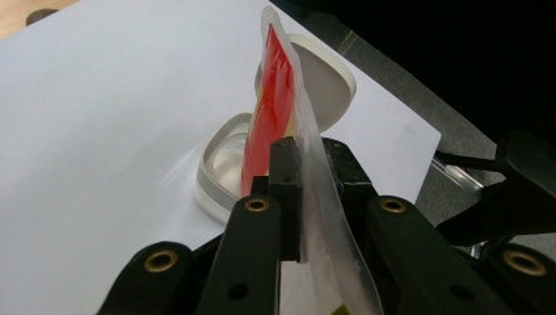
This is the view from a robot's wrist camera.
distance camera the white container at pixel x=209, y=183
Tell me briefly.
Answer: That's 0.217 metres.
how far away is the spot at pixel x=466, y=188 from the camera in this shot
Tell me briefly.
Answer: 1.267 metres from the camera.
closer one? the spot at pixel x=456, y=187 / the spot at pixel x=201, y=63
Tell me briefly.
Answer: Looks like the spot at pixel x=201, y=63.
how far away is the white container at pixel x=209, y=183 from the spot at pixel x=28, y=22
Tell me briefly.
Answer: 0.331 metres
